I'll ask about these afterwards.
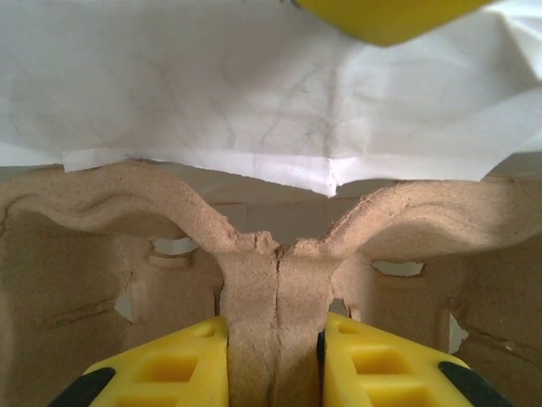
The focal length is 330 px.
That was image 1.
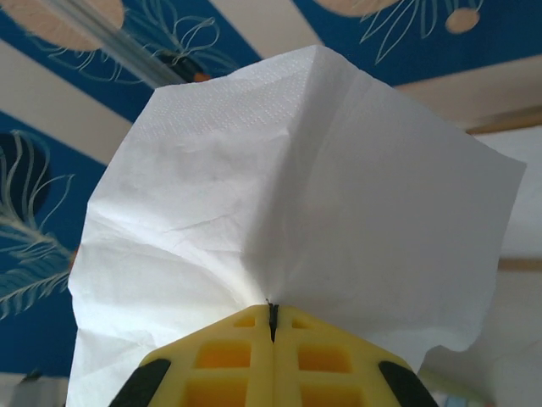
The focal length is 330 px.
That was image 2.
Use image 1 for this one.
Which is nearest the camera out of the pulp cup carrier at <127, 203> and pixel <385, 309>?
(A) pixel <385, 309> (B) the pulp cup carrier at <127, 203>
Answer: (B)
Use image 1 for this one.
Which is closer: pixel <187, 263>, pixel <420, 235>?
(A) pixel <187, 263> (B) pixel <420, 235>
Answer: (B)
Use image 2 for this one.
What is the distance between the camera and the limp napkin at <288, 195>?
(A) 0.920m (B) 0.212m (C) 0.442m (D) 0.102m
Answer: (D)
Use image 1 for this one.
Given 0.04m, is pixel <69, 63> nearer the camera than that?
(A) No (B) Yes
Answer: (A)
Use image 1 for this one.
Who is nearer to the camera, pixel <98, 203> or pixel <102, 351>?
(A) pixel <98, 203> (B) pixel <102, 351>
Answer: (A)
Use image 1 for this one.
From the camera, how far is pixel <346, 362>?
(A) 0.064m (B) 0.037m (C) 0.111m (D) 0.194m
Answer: (A)
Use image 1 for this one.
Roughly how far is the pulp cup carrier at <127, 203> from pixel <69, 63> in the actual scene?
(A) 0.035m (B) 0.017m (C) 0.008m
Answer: (A)
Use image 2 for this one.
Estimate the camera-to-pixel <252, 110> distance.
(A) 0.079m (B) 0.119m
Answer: (B)
